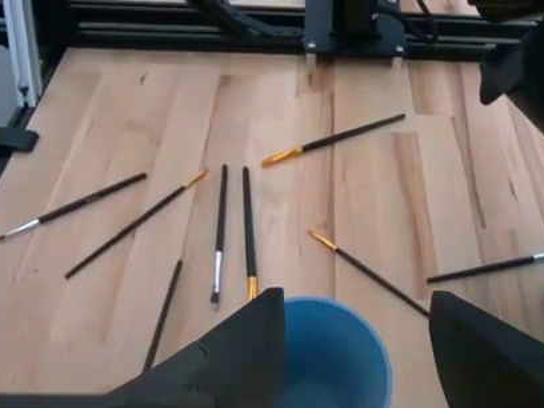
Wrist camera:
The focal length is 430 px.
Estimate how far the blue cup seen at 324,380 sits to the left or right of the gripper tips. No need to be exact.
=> Left by 10 mm.
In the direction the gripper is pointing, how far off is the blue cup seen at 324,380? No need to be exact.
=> 168 mm.
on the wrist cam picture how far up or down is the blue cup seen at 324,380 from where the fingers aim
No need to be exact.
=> Down by 153 mm.
